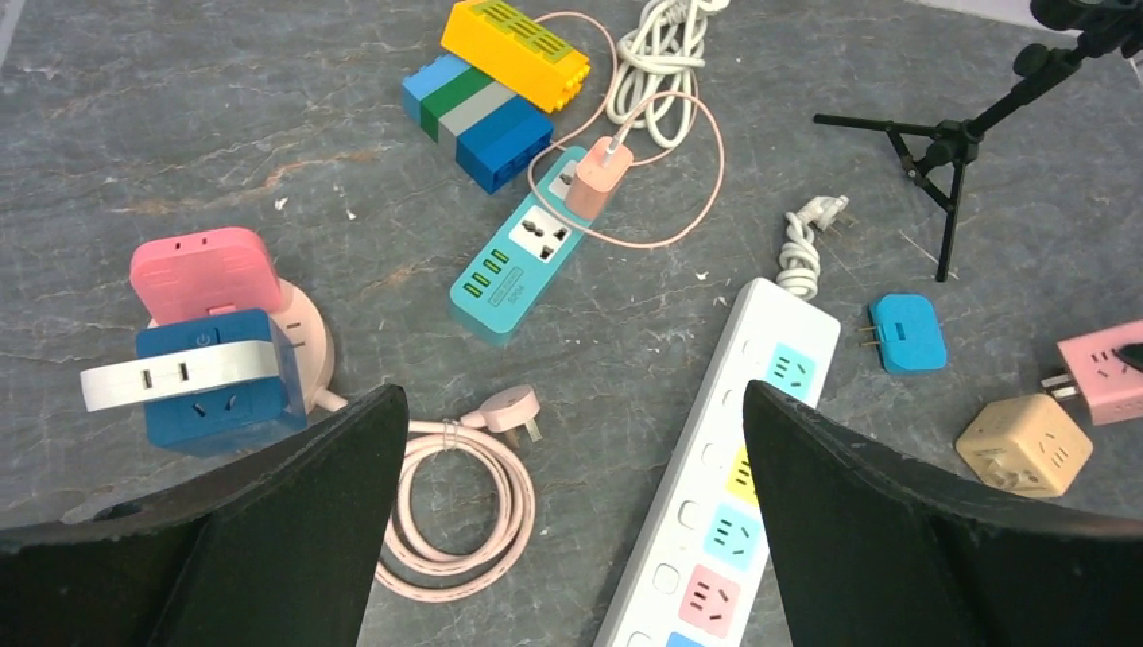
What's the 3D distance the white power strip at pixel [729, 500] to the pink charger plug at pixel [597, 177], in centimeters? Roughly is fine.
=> I get 23 centimeters.
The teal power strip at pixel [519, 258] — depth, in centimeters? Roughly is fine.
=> Roughly 40 centimeters from the viewpoint.
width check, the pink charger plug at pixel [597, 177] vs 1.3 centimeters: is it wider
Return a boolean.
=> true
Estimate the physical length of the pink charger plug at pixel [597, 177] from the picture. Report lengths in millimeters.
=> I make the pink charger plug at pixel [597, 177] about 53 millimeters.
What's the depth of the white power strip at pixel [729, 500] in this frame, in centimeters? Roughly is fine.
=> I'd estimate 38 centimeters.
